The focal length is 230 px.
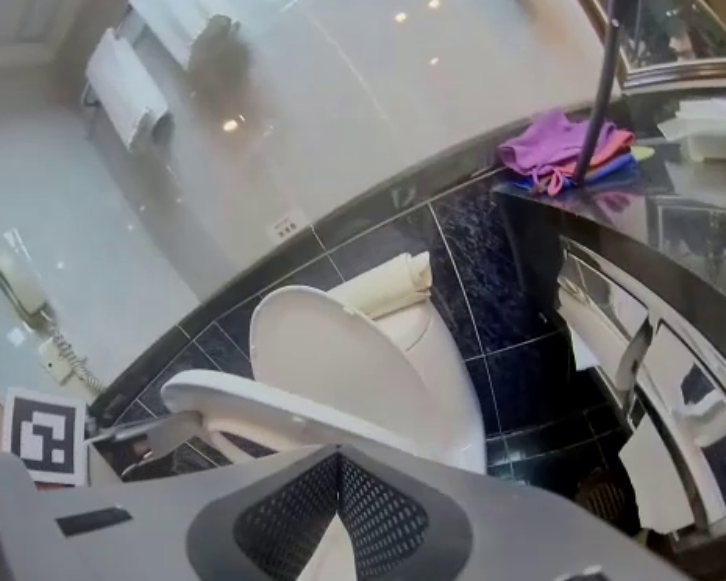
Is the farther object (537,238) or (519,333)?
(519,333)

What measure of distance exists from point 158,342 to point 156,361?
0.05 metres

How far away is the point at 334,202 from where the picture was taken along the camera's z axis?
46.2 cm

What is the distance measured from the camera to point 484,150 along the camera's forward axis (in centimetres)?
37.8

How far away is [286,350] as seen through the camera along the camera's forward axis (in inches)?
15.54

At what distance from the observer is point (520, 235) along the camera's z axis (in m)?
0.39

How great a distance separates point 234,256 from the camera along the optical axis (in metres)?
0.55

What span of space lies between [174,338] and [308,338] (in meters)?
0.45

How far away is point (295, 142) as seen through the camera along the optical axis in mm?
416

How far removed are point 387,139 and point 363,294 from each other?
28.6 cm

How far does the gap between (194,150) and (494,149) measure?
612mm

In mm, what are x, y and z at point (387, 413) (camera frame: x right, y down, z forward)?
(46, 209, 371)

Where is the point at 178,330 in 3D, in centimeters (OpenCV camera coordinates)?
(-51.7, 9.8, 54.2)

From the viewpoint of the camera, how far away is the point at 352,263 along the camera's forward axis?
0.52 meters

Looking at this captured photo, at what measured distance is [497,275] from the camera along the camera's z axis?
0.48 m

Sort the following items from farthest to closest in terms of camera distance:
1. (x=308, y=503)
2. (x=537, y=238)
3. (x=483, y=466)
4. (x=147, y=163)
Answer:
(x=147, y=163), (x=483, y=466), (x=537, y=238), (x=308, y=503)

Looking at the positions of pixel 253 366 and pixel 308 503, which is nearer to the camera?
pixel 308 503

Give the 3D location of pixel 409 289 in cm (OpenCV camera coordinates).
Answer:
(8.3, -0.2, 41.7)

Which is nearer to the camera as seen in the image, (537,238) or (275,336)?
(537,238)

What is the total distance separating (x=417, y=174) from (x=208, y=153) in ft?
1.46

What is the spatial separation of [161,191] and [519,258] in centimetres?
86.4

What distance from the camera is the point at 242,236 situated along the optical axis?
0.52m

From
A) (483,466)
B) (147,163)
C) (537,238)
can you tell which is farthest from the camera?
(147,163)
